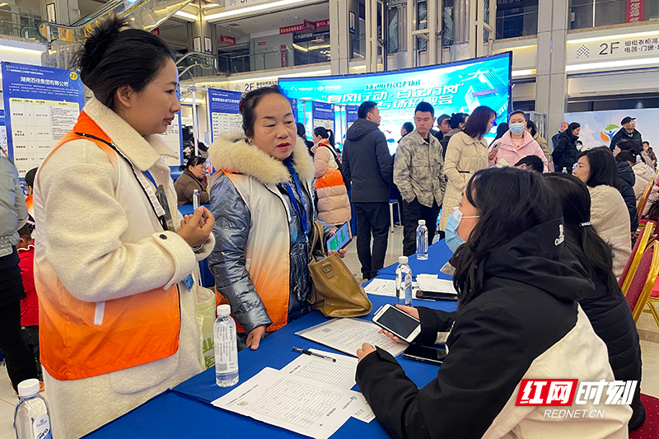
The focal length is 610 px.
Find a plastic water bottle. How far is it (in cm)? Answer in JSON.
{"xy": [226, 348], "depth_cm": 149.7}
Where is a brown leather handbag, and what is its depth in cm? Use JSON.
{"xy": [334, 282], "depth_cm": 189.7}
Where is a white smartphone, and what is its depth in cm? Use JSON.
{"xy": [397, 322], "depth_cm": 173.2}
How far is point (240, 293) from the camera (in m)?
1.795
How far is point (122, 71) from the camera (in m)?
1.442
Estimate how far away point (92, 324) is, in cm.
138.1
